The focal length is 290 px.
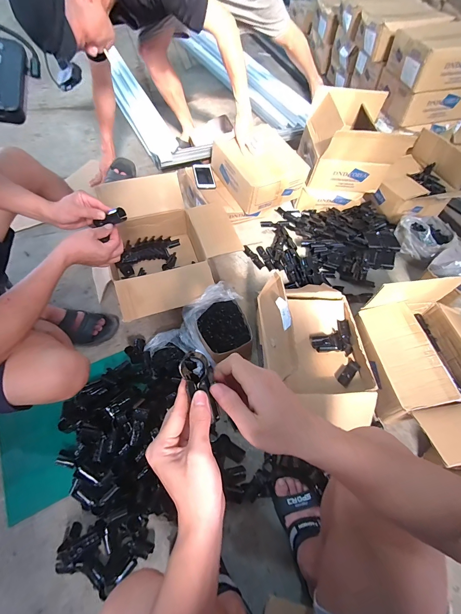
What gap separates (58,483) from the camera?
2.545 feet

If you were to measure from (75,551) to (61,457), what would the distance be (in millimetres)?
210

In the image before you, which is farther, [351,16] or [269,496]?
[351,16]

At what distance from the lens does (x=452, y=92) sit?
46.81 inches

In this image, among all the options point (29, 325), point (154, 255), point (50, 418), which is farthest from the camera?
point (154, 255)

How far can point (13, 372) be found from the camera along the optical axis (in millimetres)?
535

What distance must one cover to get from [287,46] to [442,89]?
0.65 metres

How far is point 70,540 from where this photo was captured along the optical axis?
63.2cm

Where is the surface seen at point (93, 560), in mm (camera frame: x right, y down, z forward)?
(-301, 556, 645)

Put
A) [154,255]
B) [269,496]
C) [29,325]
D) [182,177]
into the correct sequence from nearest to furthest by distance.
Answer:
[29,325] < [269,496] < [154,255] < [182,177]

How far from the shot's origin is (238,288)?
110.2 centimetres

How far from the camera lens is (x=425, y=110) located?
1.22 meters

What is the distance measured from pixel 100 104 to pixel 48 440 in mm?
1256

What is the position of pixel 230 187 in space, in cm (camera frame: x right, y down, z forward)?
(-0.1, -48.3, 119.0)

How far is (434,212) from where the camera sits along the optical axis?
1292 mm

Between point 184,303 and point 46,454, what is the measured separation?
56.2 centimetres

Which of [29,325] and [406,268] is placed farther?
[406,268]

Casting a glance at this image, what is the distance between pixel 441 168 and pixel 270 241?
0.82m

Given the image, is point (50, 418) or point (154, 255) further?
point (154, 255)

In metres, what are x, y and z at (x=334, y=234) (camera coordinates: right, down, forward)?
(0.419, -0.295, 1.188)

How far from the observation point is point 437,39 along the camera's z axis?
1.22 metres

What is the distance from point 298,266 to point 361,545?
855mm

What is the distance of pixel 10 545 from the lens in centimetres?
65.4
